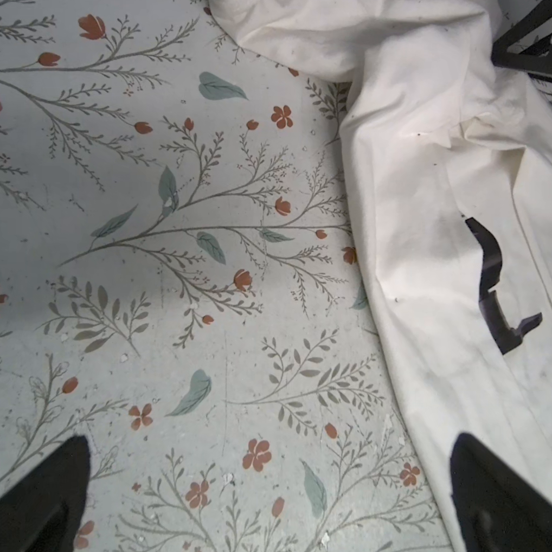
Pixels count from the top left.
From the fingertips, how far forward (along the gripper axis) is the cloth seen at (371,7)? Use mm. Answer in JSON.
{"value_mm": 269}

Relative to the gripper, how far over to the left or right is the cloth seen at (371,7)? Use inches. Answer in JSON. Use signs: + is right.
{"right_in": 3.3}

